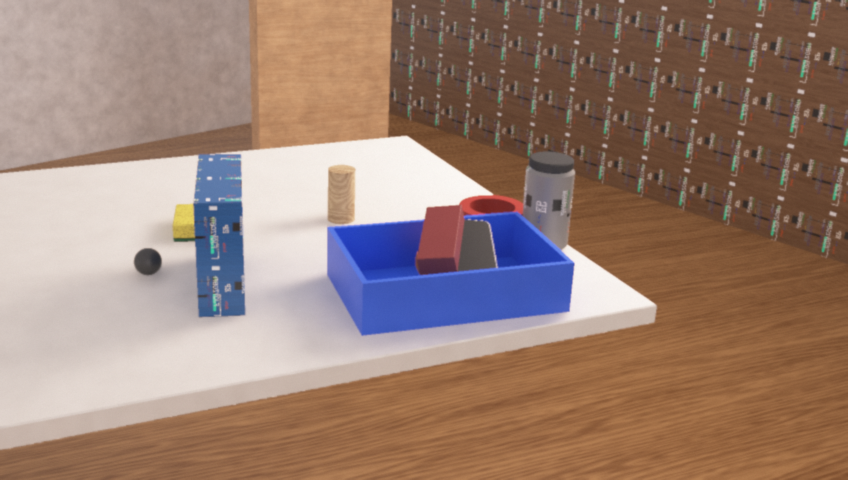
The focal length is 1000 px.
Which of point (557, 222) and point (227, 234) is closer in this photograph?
point (227, 234)

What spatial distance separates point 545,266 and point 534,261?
124 millimetres

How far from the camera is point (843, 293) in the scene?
12.451 feet

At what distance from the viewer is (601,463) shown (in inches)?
106.42

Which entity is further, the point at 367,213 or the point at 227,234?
the point at 367,213

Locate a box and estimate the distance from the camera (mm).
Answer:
[219, 235], 1299 mm

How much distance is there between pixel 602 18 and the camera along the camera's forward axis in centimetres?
464.3

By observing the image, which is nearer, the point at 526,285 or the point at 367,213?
the point at 526,285

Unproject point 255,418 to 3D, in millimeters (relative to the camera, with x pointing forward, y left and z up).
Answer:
(2835, 476, -504)

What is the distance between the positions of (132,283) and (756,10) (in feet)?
10.977

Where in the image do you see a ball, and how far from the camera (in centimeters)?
[147,261], 143.1 centimeters

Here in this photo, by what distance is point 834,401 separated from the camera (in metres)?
3.056

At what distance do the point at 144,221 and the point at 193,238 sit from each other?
0.124 meters

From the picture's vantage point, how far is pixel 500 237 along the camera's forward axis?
154.6cm

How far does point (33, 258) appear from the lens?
4.894 ft

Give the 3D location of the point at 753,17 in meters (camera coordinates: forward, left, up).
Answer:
(4.103, -1.347, 0.909)

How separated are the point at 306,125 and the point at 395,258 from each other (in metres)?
2.482

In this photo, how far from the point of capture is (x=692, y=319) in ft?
11.600

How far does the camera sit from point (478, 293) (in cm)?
134.2
